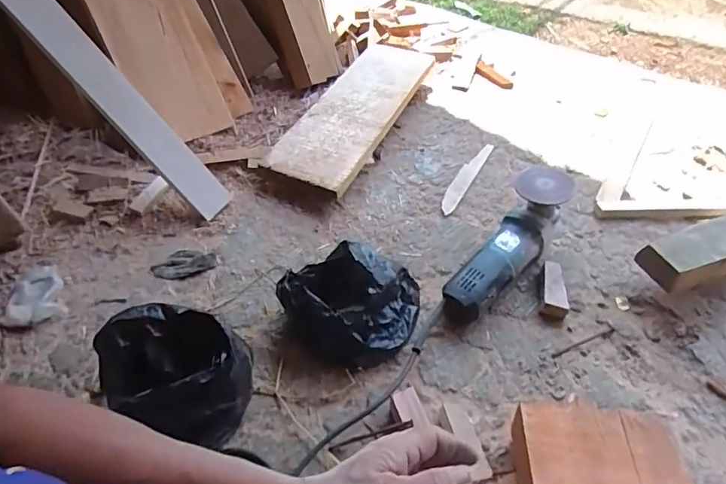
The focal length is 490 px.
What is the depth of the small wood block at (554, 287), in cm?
70.8
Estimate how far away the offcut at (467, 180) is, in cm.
93.9
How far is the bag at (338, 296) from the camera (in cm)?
66.2
